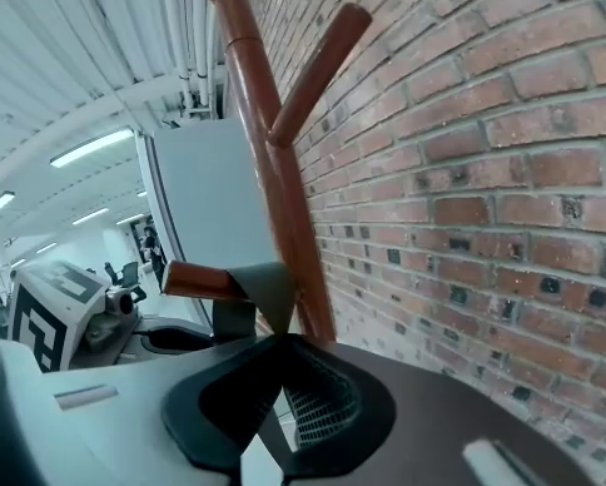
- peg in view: yes
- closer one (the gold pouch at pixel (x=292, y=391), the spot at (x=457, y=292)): not in frame
